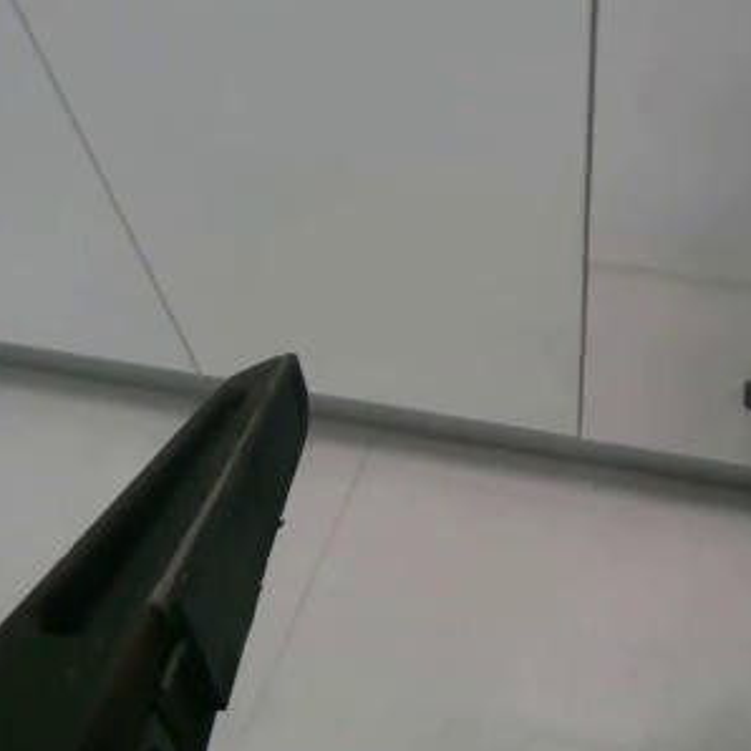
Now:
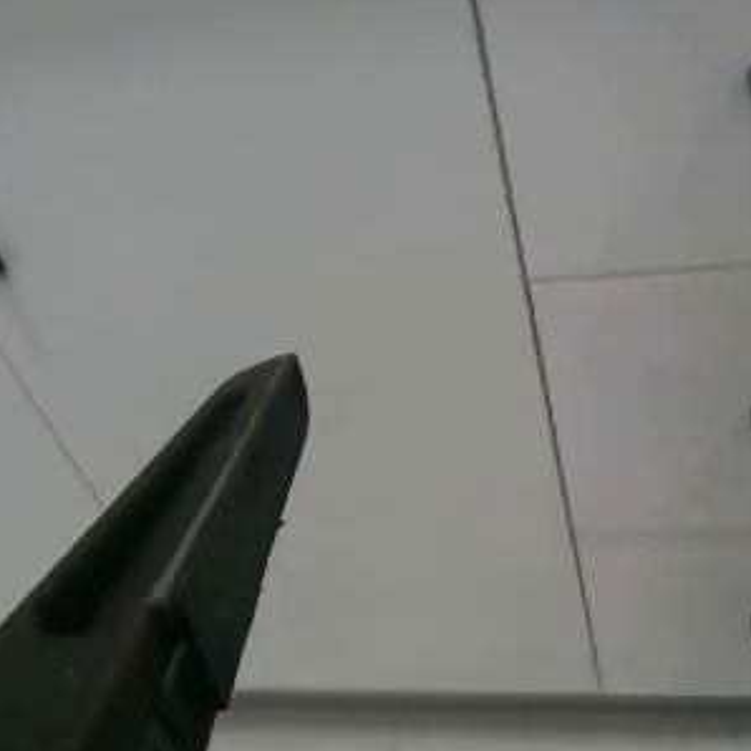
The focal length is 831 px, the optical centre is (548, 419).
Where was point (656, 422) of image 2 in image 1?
[695, 147]
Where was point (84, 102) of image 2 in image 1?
out of view
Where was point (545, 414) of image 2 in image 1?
[578, 119]
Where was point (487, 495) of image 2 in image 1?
[501, 204]
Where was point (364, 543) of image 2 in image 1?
[364, 240]
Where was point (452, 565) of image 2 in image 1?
[453, 279]
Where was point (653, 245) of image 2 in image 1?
out of view
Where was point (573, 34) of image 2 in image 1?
out of view
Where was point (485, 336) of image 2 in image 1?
[528, 11]
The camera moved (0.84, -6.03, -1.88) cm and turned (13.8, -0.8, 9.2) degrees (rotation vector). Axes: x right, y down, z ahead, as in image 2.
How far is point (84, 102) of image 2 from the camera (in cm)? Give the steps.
Same point in image 1: out of view, so can't triangulate
Depth ~ 48.2 cm
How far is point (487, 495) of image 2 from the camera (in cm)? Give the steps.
Same point in image 1: (501, 204)
Lens distortion: small
With the camera's turn undone = (501, 204) rotated by (-13.8, 0.8, -9.2) degrees = (497, 417)
Disparity in y = 417 - 495 = -78 px
Pixels from centre = 417 - 419 = -2 px
Depth = (focal length * move down - pixels from centre * move ahead) / disparity = (831 * (-6.03) - (-2) * (-1.88)) / (-78) = (-5010.93 - 3.76) / (-78) = -5014.69 / (-78) = 64.3 cm
